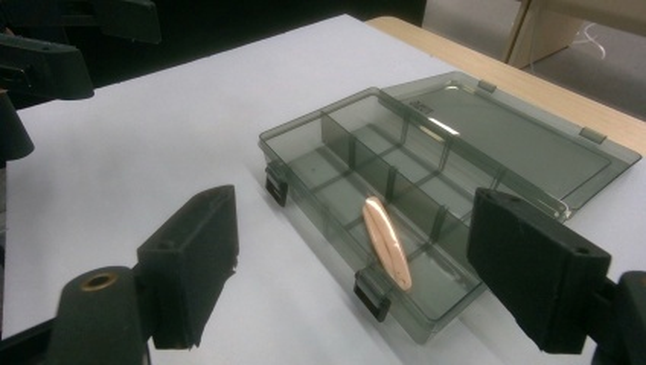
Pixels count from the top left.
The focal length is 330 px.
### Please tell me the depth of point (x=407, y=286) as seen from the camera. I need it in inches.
about 8.4 in

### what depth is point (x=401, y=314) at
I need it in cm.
about 19.0 cm

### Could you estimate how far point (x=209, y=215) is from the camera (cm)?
about 6.9 cm

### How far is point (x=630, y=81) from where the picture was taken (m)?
about 1.514 m

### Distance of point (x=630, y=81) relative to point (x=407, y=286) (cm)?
about 195.5 cm

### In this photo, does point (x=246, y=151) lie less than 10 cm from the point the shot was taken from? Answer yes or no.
no

